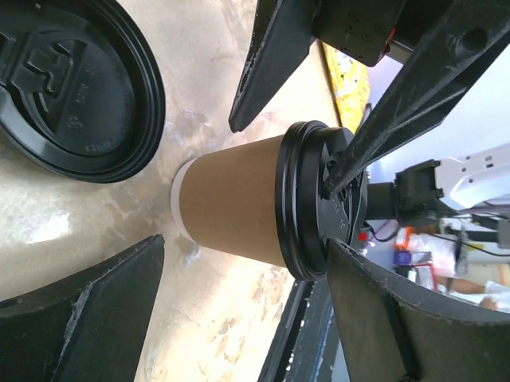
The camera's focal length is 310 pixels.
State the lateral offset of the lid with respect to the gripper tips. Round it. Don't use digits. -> Left three inches
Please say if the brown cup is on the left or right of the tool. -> Left
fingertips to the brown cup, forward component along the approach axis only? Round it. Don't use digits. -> One inch
